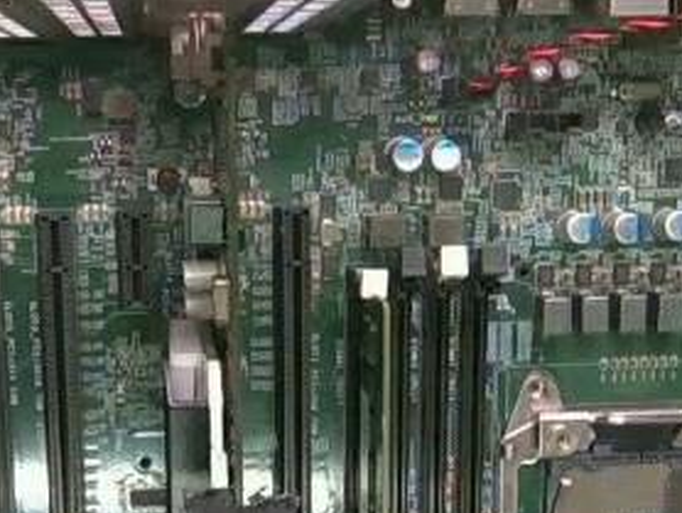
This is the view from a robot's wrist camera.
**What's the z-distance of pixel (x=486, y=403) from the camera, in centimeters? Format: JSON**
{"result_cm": 27.3}

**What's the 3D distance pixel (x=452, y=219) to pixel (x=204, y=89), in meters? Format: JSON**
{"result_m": 0.073}

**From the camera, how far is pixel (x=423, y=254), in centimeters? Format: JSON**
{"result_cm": 24.7}

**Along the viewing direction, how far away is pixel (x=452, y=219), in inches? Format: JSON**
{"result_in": 10.3}

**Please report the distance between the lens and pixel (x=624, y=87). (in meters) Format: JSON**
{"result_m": 0.268}

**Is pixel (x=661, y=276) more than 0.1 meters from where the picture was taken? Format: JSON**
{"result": true}

